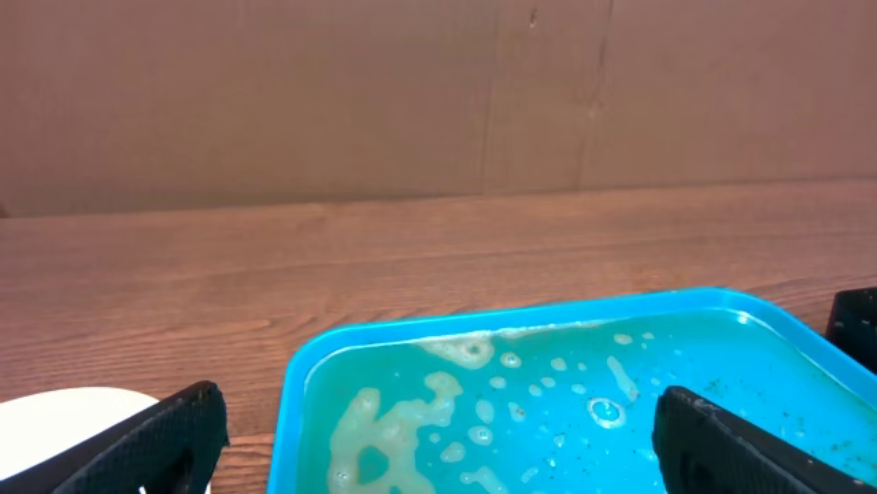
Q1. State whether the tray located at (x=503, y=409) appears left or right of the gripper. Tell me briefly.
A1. The tray located at (x=503, y=409) lies to the gripper's right.

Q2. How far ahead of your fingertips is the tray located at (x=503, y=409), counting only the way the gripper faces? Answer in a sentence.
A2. Projected onto the approach axis, the distance from the fingertips to the tray located at (x=503, y=409) comes to 15.2cm.

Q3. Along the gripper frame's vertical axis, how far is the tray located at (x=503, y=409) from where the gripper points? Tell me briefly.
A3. Go 15.9cm down.

